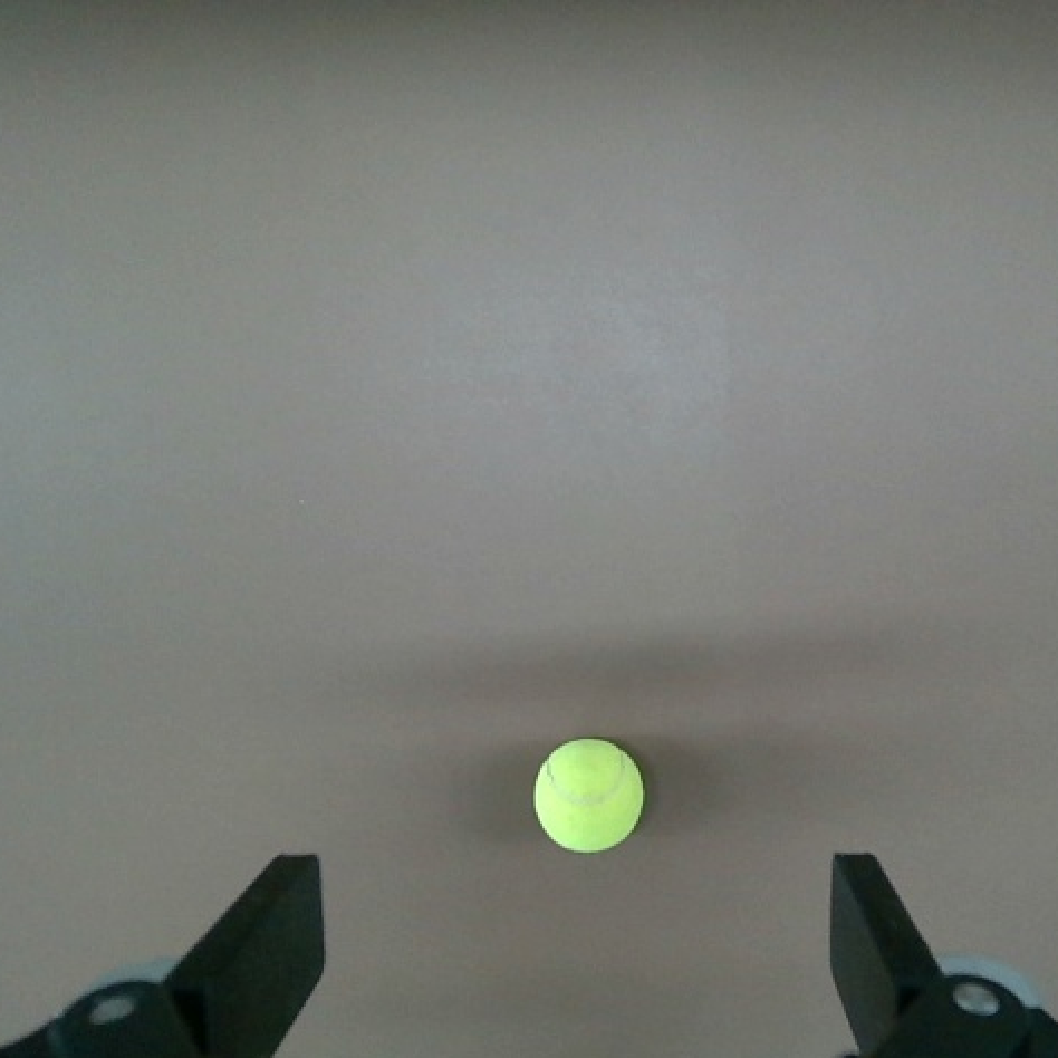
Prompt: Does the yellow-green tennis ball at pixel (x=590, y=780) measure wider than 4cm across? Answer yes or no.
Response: yes

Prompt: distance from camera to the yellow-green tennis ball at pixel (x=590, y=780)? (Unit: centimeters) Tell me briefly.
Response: From the lens, the yellow-green tennis ball at pixel (x=590, y=780) is about 49.7cm away.

